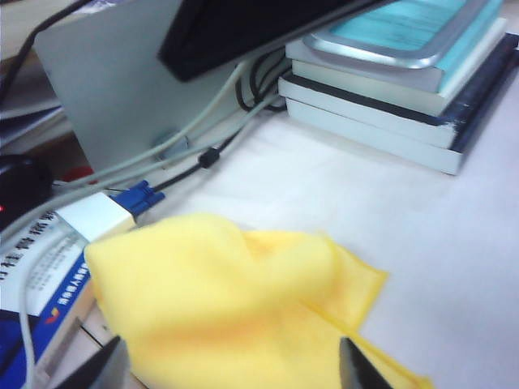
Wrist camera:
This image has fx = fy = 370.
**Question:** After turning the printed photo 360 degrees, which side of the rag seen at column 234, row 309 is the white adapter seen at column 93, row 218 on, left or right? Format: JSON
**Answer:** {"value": "left"}

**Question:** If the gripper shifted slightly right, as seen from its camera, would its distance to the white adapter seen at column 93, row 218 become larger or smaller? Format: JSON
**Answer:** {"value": "larger"}

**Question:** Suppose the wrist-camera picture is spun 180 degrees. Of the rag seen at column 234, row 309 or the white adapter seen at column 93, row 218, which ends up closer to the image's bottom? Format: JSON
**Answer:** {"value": "the white adapter"}

